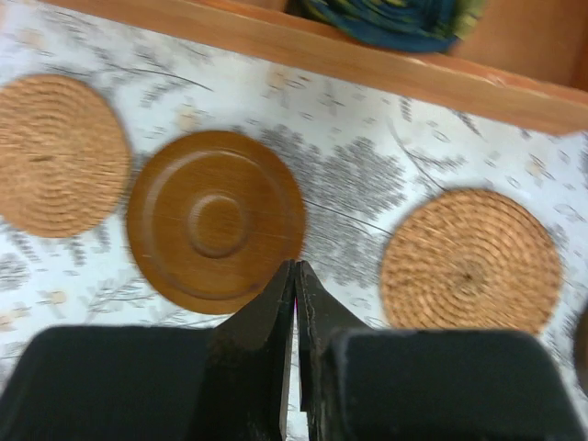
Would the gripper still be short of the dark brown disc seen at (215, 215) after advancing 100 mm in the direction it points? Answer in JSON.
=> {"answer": false}
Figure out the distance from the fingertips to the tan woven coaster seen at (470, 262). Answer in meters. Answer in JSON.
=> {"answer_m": 0.122}
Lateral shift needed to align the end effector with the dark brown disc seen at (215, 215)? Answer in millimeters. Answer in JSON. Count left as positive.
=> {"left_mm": 49}
